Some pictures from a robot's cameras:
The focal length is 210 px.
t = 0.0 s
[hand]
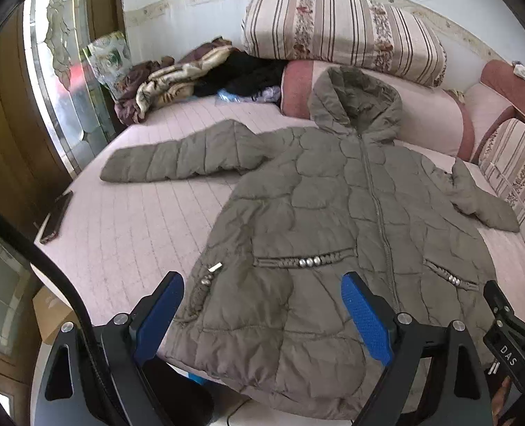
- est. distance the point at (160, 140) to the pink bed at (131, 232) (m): 0.351
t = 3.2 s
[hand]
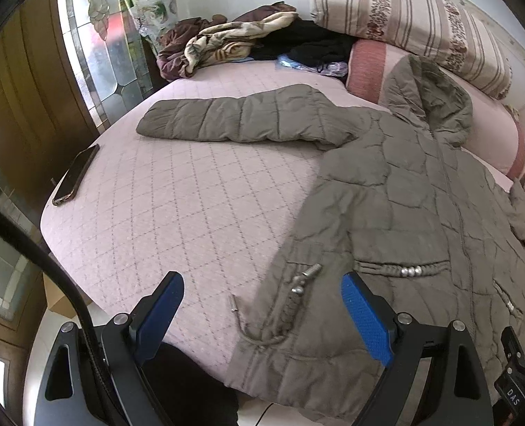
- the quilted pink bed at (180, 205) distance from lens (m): 0.265
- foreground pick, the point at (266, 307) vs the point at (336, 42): point at (266, 307)
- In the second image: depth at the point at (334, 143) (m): 0.302
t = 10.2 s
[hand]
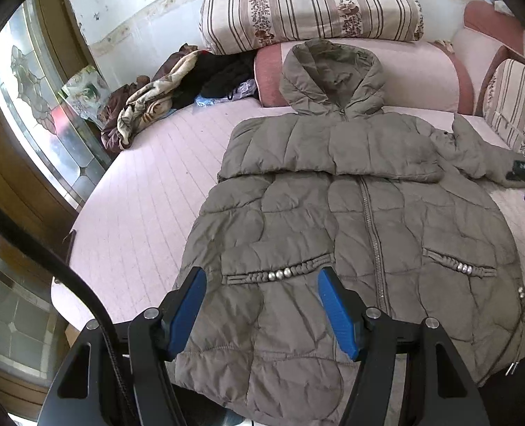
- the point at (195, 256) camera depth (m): 0.269
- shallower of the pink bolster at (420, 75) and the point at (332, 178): point at (332, 178)
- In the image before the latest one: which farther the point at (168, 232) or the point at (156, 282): point at (168, 232)
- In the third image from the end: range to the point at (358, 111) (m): 0.533
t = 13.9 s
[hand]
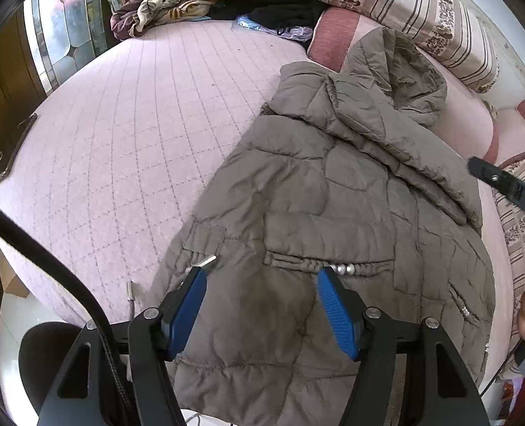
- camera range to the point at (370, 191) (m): 0.224
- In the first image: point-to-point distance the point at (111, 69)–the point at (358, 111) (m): 1.071
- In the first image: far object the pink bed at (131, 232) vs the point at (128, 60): point at (128, 60)
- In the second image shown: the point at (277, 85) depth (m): 0.504
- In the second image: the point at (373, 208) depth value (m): 0.230
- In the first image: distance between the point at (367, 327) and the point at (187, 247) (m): 0.278
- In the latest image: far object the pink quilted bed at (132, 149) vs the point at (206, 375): pink quilted bed at (132, 149)
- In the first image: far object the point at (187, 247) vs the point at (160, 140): point at (160, 140)
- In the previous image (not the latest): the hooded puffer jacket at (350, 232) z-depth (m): 0.248
